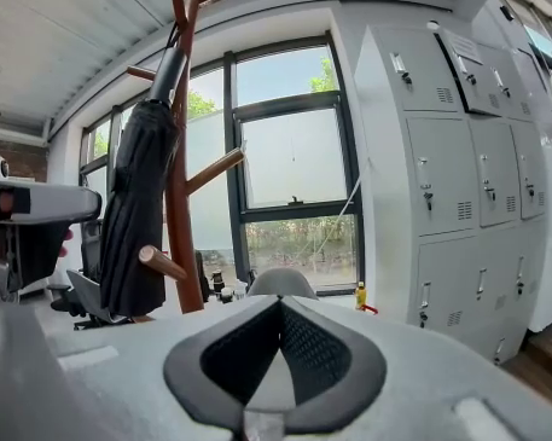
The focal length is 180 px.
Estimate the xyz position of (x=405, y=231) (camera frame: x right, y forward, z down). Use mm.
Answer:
(462, 569, 45)

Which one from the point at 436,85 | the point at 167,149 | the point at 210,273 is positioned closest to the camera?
the point at 167,149

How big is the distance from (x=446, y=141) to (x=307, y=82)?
119.7 cm

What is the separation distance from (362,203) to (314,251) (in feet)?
1.647

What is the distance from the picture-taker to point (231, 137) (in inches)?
51.98

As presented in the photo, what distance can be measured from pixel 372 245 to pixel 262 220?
780 millimetres

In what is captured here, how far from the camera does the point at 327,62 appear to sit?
117.6 centimetres

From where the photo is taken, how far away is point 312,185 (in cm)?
128.2

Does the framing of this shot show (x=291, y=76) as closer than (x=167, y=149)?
No

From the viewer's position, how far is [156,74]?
0.168 meters

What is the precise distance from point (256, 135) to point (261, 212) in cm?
59.6

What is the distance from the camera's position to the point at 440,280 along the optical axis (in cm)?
51.5

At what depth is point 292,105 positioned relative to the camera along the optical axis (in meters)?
1.212

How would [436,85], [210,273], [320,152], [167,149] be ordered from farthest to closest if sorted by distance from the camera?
[210,273] > [320,152] > [436,85] > [167,149]

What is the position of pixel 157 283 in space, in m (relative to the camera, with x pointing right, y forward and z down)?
(-0.124, 0.171, 0.067)

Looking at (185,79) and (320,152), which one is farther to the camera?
(320,152)

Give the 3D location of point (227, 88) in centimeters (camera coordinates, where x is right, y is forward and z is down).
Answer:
(-41.8, 129.3, -109.5)

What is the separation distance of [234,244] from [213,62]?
67.47 inches

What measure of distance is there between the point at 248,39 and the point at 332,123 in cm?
107.2

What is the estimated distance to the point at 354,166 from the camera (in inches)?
45.87

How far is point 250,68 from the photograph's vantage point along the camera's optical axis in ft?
4.363

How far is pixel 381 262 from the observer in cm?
84.3

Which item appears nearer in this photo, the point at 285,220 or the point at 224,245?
the point at 285,220
